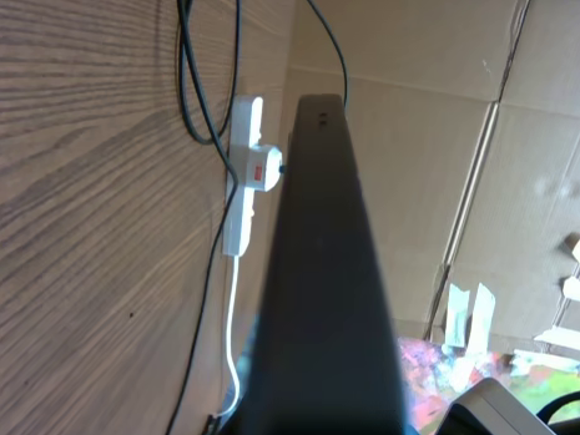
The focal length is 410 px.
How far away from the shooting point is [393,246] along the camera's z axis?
0.951m

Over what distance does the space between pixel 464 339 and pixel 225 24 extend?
0.952m

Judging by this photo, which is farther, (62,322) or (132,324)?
(132,324)

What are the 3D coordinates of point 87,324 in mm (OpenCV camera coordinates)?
(-117, 62, 244)

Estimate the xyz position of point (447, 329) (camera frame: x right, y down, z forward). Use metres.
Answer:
(0.405, 0.289, 1.012)

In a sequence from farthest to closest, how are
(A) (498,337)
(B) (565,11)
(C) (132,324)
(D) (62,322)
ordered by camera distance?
1. (A) (498,337)
2. (B) (565,11)
3. (C) (132,324)
4. (D) (62,322)

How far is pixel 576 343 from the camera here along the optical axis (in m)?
0.985

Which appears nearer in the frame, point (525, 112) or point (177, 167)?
point (177, 167)

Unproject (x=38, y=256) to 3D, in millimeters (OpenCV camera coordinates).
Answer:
(-114, 18, 192)

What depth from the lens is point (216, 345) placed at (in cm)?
60.2

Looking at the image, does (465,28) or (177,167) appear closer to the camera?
(177,167)

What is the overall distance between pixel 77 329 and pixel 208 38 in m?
0.256

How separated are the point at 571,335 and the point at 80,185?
117.4 centimetres

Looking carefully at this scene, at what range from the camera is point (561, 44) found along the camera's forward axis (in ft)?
2.474

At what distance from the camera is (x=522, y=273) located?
0.935 meters

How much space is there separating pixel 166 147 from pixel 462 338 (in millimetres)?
960

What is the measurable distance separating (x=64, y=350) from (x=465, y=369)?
1.068 meters

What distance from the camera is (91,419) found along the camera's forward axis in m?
0.268

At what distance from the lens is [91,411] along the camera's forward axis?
0.266 meters

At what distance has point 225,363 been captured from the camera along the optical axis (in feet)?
2.286

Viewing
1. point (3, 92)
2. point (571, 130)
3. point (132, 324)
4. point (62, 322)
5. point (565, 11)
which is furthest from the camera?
point (571, 130)

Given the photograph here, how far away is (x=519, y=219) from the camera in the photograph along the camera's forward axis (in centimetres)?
89.0
